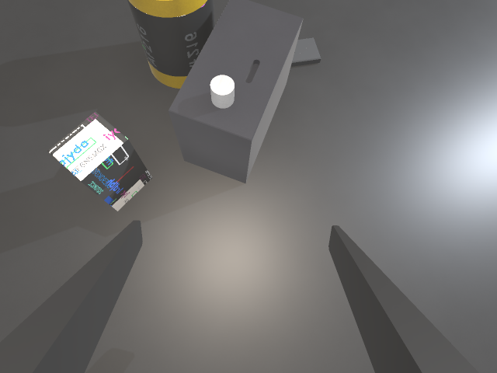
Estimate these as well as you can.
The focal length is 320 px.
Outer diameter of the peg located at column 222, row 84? 0.5 inches
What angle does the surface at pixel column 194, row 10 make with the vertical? 1°
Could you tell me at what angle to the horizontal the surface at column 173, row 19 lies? 89°
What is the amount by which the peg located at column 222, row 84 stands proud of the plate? 0.5 inches
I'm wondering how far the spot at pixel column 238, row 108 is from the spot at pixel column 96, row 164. 3.3 inches
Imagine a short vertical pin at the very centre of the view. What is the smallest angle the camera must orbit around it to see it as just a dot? 20°
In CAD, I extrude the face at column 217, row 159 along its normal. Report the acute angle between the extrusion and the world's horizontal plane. 0°
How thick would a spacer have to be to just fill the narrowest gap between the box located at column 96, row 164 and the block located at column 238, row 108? 1.0 inches
